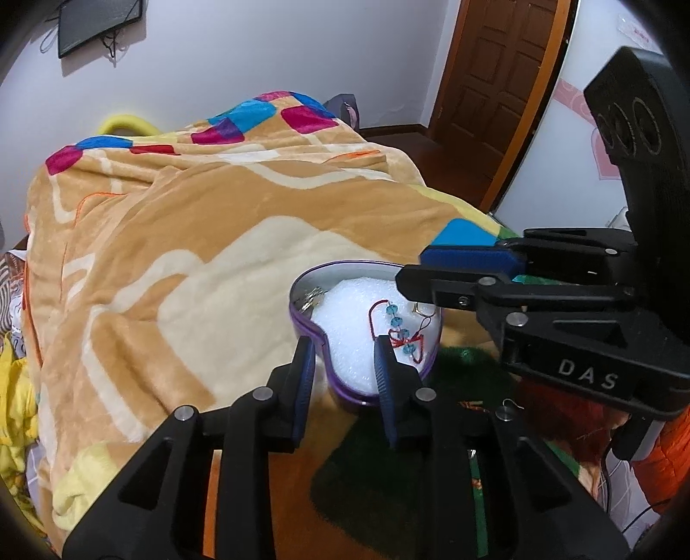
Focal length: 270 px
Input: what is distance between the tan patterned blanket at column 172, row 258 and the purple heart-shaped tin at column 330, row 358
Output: 0.163 metres.
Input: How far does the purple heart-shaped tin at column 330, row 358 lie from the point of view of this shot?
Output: 0.135 metres.
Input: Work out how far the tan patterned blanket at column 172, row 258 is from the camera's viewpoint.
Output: 0.192 metres.
